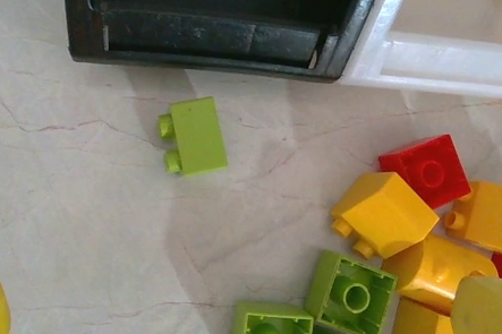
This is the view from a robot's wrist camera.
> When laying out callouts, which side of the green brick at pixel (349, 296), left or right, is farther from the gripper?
Right.
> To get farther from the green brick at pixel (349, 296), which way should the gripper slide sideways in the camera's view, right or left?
Left.
